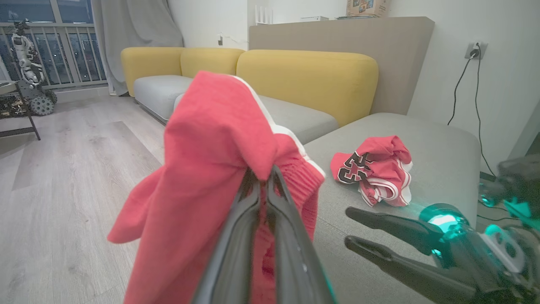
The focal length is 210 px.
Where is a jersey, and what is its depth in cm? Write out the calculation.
Location: (373, 168)
Edges: (370, 206), (371, 137)
Size in the image = sqrt((371 - 370)^2 + (206 - 137)^2) = 69 px
Physical size ≈ 15.7 cm
Distance from the camera = focal length * physical size / size in the image = 210 * 15.7 / 69 = 47.8 cm
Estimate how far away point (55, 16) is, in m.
2.458
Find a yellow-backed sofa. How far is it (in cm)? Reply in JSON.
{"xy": [304, 76], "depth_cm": 138.8}
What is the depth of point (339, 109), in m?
1.259
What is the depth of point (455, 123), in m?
1.205
